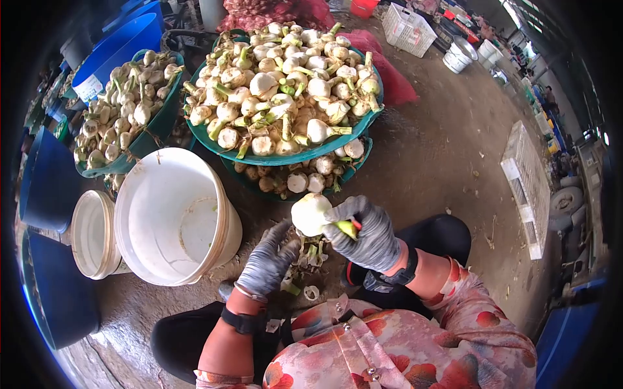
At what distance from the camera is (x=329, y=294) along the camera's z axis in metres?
0.69

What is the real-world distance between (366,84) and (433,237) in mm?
391

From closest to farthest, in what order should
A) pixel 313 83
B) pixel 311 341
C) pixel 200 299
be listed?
pixel 311 341 < pixel 313 83 < pixel 200 299

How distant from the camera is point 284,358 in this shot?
217 mm

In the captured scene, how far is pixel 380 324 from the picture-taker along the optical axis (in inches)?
9.30

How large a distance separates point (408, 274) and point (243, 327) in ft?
0.89

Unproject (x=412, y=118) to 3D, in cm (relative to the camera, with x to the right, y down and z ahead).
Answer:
(57.0, -45.9, 97.7)

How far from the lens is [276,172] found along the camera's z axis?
1.876ft

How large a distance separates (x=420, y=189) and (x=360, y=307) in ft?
2.31

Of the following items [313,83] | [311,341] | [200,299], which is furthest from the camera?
[200,299]

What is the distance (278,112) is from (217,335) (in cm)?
45.1

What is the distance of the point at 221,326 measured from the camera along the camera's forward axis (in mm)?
250

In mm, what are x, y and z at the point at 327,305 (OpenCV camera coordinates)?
(32, 229, 380)

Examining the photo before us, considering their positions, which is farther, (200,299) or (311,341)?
(200,299)

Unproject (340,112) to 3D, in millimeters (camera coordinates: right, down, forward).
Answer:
(59, -186, 402)

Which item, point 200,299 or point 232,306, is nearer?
point 232,306

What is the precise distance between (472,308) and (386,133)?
864mm

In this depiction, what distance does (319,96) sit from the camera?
1.346 ft

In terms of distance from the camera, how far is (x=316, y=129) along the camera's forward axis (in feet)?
1.35

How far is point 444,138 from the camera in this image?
0.99 metres

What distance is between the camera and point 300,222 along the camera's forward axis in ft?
0.96

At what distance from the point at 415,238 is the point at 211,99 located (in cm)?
55.3
